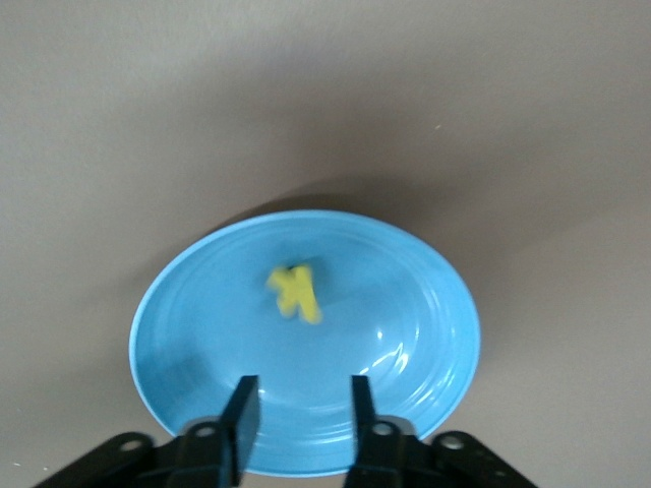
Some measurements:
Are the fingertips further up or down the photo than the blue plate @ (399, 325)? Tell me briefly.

In the photo, the fingertips appear further down.

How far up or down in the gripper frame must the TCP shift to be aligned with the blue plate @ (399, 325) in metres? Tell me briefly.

0.009 m up in the wrist view.

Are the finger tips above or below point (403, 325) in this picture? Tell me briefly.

In the picture, the finger tips are below point (403, 325).

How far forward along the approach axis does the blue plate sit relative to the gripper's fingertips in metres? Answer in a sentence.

I'd say 0.074 m.

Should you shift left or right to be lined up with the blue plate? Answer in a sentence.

Pretty sure it's right.

